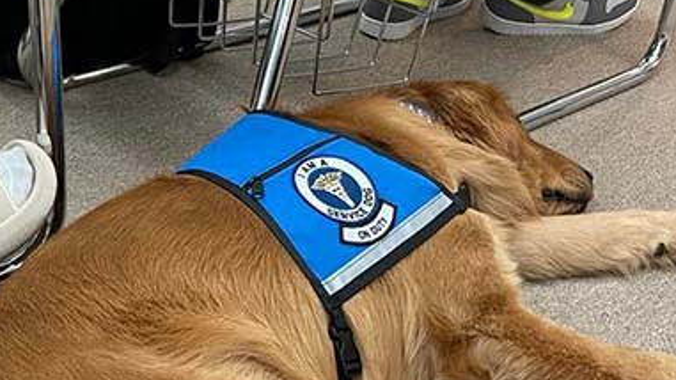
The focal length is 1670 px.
<question>Depth estimate for the gray sneaker seen at x=559, y=9, please.</question>
<answer>roughly 2.75 m</answer>
